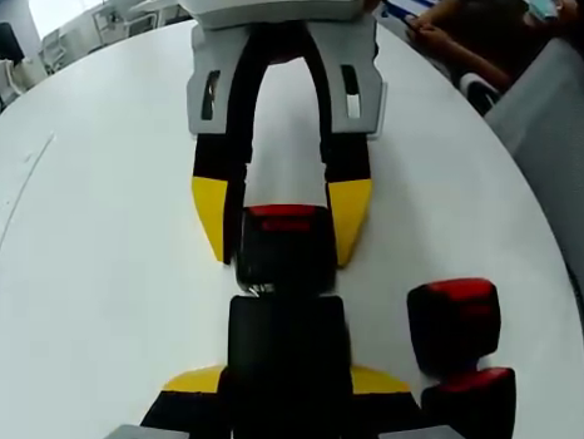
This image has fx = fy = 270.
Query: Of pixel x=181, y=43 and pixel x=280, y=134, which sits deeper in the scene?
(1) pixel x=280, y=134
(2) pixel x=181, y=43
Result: (2) pixel x=181, y=43
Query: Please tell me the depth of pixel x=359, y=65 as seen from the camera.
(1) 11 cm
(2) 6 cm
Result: (1) 11 cm
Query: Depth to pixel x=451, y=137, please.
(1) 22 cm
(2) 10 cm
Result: (1) 22 cm
